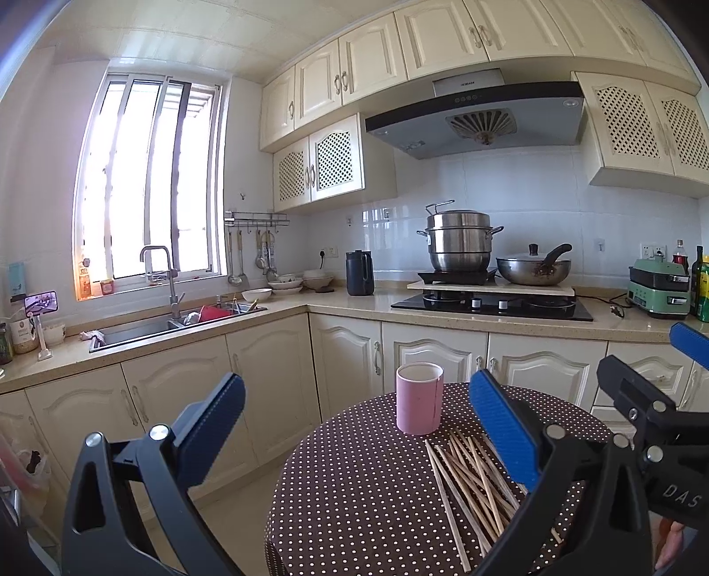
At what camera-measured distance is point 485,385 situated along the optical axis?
9.8 centimetres

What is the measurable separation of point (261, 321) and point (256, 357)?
14.6cm

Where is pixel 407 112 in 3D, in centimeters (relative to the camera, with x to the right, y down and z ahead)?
(19.1, -69.8, 85.5)

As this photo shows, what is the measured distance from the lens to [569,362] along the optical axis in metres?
0.606

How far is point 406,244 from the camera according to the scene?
1540mm

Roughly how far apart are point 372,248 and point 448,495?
151.6cm

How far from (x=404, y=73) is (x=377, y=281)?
46.78 inches

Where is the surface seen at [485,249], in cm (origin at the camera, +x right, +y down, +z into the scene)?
(50.3, -18.4, 97.2)

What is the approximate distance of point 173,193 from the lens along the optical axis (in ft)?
4.009

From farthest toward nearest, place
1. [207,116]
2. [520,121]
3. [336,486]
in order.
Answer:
[207,116]
[520,121]
[336,486]

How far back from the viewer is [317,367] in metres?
1.286

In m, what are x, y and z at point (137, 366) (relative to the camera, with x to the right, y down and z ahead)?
(-0.701, 0.225, 0.641)

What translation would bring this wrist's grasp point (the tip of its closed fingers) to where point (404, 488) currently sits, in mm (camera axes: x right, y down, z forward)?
(64, 224, 166)

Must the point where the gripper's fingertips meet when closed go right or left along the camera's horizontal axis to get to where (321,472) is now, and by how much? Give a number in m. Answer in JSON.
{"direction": "left", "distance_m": 0.052}

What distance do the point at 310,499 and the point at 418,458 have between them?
17.3 cm

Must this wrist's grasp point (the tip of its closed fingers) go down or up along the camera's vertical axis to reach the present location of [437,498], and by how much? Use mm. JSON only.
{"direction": "down", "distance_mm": 226}

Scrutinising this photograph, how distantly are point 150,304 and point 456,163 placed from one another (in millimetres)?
1733

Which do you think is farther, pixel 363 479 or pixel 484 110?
pixel 484 110

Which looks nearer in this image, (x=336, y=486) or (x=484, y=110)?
(x=336, y=486)

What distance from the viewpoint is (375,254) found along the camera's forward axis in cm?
168.0

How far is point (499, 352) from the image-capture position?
2.450 ft

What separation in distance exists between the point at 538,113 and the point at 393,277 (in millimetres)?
1199

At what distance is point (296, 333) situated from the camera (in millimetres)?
1191

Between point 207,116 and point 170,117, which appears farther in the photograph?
point 207,116

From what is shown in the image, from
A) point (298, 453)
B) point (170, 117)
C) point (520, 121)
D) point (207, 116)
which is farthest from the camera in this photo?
point (207, 116)

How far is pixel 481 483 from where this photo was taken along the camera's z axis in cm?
27.2

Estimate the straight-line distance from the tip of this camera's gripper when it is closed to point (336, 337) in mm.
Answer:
1048
